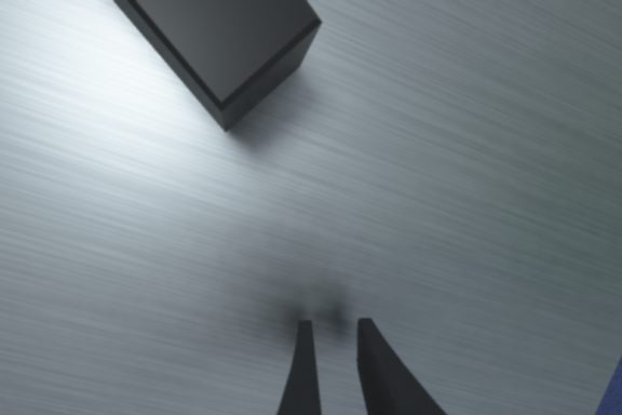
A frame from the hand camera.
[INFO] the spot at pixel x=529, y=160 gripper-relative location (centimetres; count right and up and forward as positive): 6.3, 5.1, 2.6
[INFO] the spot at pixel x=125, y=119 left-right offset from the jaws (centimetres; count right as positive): -5.8
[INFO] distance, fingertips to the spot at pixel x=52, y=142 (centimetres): 9.6
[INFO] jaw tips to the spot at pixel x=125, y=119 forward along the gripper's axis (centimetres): 1.0
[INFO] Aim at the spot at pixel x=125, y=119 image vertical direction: up
